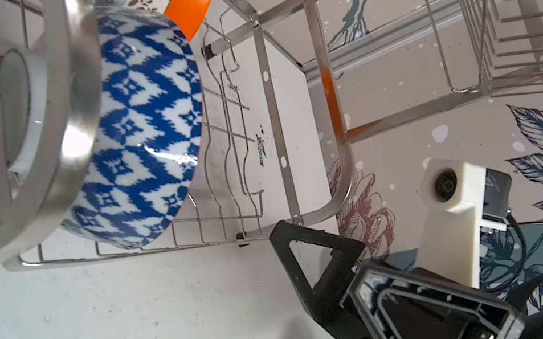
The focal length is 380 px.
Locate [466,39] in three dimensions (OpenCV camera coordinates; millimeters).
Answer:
(388, -240, 790)

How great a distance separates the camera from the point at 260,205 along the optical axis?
517 mm

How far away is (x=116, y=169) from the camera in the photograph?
0.15 metres

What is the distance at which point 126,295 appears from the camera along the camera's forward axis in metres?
0.29

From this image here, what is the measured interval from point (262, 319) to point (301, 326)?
0.337 ft

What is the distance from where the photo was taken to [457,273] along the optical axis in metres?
0.25

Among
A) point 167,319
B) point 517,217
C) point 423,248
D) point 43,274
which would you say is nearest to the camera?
point 43,274

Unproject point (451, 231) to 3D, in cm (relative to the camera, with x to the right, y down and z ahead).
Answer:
(11.8, 3.9, 25.4)

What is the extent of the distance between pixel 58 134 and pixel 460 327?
0.20 meters

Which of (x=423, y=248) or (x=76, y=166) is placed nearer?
(x=76, y=166)

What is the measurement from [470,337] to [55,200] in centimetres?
19.3

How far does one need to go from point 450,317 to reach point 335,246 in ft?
0.32

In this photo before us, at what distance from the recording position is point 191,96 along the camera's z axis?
0.17 m

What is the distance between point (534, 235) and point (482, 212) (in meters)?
0.56

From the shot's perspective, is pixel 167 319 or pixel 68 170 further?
pixel 167 319

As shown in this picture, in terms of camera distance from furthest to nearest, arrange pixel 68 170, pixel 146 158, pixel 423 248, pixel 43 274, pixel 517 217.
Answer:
pixel 517 217 → pixel 423 248 → pixel 43 274 → pixel 146 158 → pixel 68 170

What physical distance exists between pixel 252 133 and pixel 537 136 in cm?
53.1

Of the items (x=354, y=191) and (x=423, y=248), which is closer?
(x=423, y=248)

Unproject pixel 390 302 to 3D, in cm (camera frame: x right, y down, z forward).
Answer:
(6.6, 7.0, 21.3)

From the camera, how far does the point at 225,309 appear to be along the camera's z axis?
1.286 ft

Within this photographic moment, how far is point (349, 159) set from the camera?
397 mm

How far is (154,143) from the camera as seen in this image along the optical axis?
0.513 ft

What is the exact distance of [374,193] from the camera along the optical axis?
844 millimetres
